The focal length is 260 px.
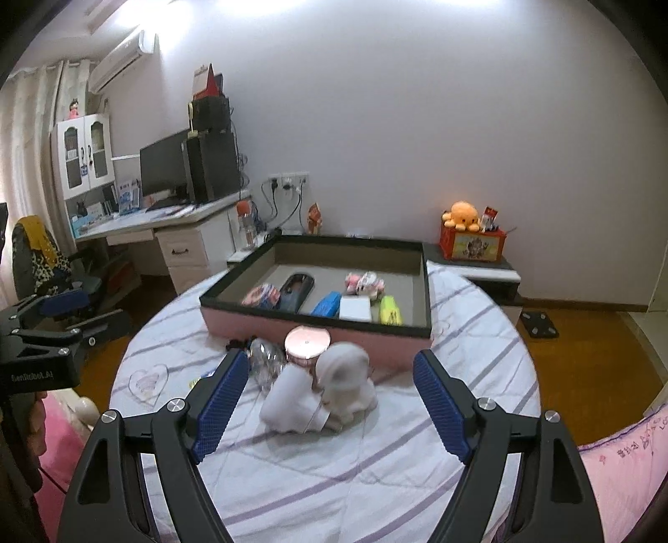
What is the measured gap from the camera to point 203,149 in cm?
101.3

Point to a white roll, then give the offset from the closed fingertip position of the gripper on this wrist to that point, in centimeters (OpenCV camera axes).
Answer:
(292, 403), offset (-3.1, 5.8, 6.2)

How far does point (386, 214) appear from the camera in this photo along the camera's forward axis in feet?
4.440

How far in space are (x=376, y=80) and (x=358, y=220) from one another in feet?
2.615

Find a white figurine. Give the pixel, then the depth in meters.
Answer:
(347, 376), 0.196 meters

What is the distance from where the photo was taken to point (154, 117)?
4.048 ft

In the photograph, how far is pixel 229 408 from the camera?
8.7cm

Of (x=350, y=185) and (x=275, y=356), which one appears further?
(x=350, y=185)

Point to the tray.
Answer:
[421, 287]

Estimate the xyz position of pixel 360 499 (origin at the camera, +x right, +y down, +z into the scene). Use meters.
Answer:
(0.023, 0.158, 0.142)

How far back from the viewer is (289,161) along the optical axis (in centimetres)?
129.9

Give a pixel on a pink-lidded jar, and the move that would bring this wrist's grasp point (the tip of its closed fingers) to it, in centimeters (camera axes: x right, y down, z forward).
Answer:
[306,344], offset (-2.2, 1.9, 10.8)

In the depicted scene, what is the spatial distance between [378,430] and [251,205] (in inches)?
58.27

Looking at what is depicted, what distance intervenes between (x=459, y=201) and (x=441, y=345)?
48.03 inches

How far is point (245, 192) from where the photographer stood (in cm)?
135.8

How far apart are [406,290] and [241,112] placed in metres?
1.421

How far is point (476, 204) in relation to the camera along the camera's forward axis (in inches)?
47.38

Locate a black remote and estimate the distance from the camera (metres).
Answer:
[295,287], 0.386 metres

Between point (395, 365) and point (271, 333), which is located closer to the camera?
point (395, 365)

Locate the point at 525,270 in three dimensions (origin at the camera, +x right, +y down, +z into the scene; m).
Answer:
(1.262, -0.103, 1.302)

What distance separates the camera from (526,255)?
4.124ft

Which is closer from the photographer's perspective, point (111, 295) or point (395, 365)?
point (395, 365)
